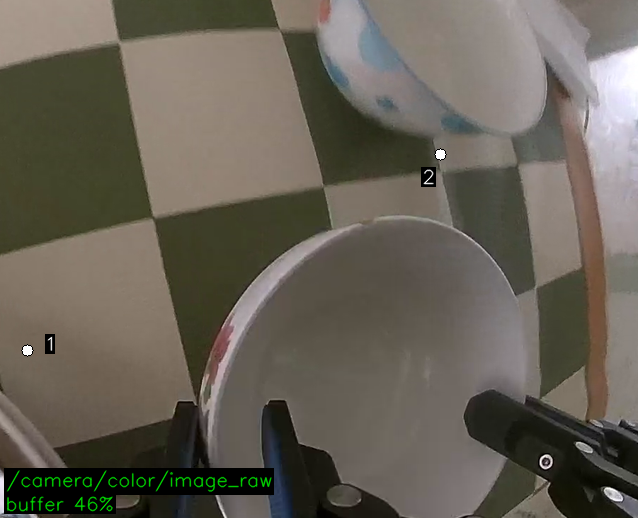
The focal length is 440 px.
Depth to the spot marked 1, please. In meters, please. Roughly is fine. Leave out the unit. 0.16
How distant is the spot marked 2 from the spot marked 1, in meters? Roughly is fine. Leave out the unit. 0.27
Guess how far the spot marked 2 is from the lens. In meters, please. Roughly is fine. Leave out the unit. 0.28
